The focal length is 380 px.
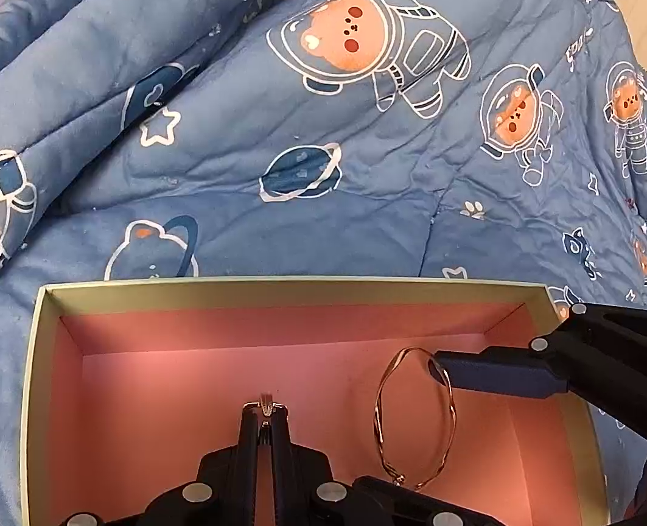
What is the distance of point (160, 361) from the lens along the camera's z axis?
125mm

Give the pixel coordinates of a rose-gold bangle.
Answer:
(416, 419)

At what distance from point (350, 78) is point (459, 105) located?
84 millimetres

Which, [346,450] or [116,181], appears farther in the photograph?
[116,181]

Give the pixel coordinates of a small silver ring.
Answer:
(265,403)

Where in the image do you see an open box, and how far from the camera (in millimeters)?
(42, 400), 71 millimeters

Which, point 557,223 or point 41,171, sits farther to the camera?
point 557,223

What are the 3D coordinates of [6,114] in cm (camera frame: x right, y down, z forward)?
(-11.2, -6.3, 9.4)

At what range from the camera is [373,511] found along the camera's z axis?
0.217ft

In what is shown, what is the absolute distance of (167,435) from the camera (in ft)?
0.365

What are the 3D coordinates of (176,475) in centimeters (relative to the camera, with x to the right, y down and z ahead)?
(-4.9, 7.1, 10.4)

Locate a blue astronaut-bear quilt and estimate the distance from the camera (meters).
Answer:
[205,156], 0.172 meters

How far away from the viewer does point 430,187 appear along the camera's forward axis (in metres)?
0.235

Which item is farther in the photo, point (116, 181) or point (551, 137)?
point (551, 137)

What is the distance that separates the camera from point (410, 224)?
212mm

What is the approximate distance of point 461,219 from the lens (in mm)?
232

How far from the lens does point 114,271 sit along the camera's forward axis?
0.448 ft

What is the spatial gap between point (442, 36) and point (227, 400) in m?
0.207

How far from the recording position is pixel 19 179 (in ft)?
0.338

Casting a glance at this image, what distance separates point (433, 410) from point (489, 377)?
3.3cm

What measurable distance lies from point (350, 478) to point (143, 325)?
0.094 m
